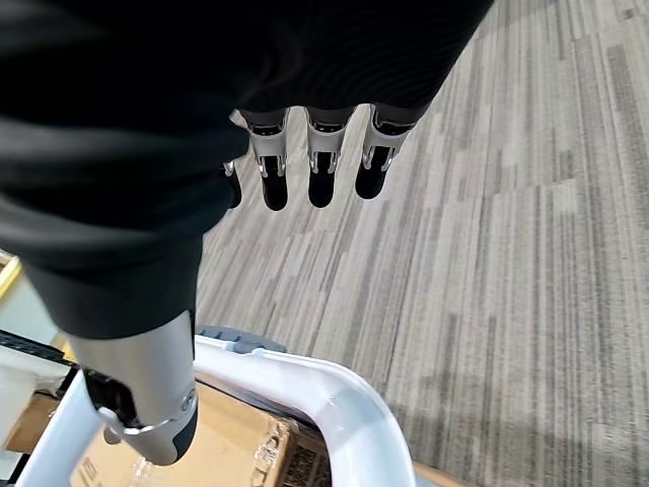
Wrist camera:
For the surface at (x=420, y=356) versus the surface at (x=346, y=209), the deeper object is the surface at (x=346, y=209).
The estimated depth of the surface at (x=380, y=59) from the camera is seven centimetres.
Relative to the surface at (x=478, y=265), the surface at (x=520, y=112) is further back by twelve centimetres.
The distance from the camera to the surface at (x=589, y=77) is sixty-five centimetres.
Looking through the camera, the surface at (x=504, y=223) is about sixty centimetres away.
